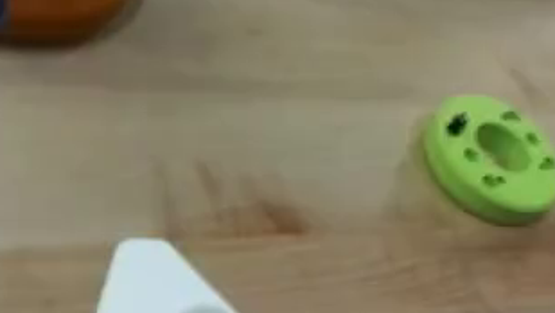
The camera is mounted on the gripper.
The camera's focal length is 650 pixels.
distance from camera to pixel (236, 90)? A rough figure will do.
about 38 cm

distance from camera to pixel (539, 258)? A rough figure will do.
about 38 cm

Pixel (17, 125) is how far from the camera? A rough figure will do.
about 31 cm

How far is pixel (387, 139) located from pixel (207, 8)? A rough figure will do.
about 14 cm

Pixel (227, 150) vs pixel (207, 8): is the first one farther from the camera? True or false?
false

